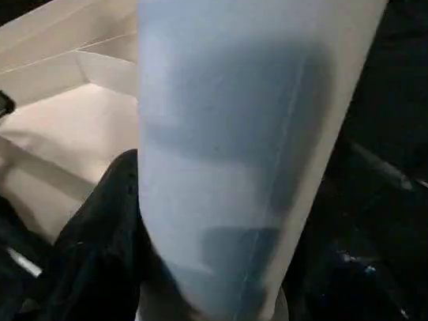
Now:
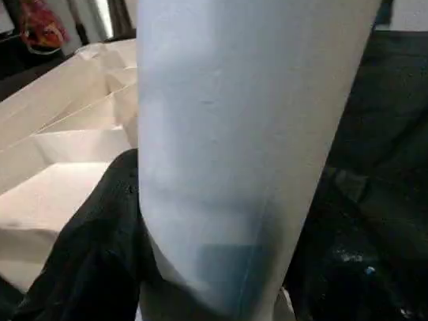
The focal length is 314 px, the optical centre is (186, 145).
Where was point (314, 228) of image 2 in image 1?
on the gripper
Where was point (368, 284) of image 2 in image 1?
on the gripper
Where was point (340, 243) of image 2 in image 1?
on the gripper
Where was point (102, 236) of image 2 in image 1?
on the gripper
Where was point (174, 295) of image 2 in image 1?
on the gripper
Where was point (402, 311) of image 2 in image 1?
on the gripper
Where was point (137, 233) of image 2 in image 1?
on the gripper
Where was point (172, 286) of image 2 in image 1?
on the gripper
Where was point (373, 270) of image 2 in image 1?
on the gripper
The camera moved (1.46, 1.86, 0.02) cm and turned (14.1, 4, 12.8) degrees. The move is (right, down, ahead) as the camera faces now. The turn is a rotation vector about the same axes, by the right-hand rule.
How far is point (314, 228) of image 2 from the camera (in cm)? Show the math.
In image 1: it moves with the camera, so can't triangulate
Estimated depth ≈ 7.0 cm
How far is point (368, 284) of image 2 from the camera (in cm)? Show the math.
In image 1: it moves with the camera, so can't triangulate
Estimated depth ≈ 5.9 cm
